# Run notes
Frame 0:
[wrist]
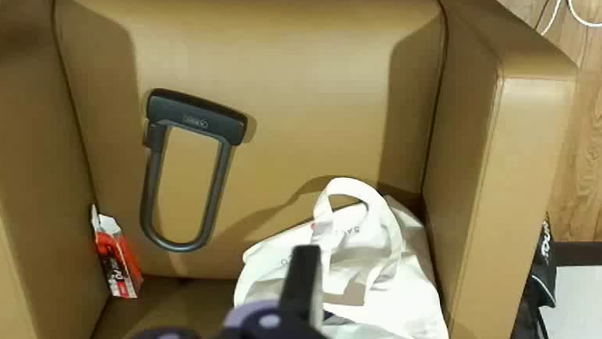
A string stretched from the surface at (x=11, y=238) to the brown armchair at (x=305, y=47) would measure 44.9 cm.
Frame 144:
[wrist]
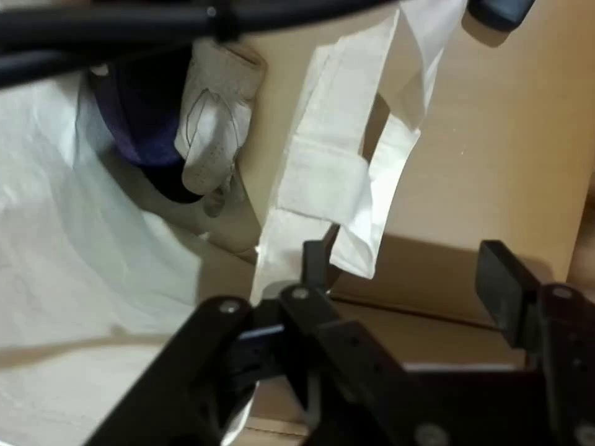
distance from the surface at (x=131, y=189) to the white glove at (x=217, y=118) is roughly 13.9 cm
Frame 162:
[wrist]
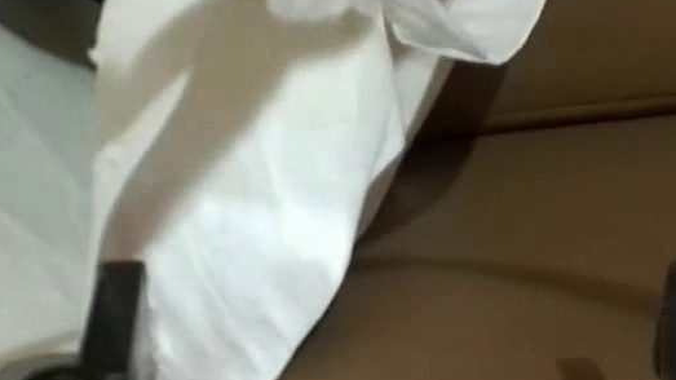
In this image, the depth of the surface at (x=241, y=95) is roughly 20.5 cm.
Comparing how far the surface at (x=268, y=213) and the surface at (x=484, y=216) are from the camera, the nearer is the surface at (x=268, y=213).
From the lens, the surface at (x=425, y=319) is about 27.5 cm away.
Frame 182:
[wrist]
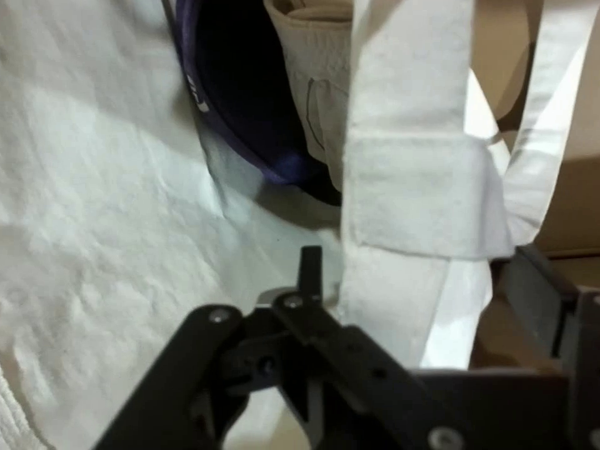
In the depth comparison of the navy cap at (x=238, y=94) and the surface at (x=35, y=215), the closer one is the surface at (x=35, y=215).
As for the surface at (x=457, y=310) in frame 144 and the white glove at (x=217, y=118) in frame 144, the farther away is the surface at (x=457, y=310) in frame 144.
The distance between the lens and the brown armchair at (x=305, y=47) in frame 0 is 83.8 cm.
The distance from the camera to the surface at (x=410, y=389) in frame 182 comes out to 8.0 cm.
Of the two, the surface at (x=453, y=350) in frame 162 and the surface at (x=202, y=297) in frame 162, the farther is the surface at (x=453, y=350) in frame 162.
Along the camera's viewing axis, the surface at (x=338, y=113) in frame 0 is 88.3 cm out.
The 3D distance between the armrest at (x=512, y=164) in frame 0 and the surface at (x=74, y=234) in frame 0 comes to 64.2 cm.
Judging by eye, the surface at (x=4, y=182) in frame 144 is 28.0 cm from the camera.
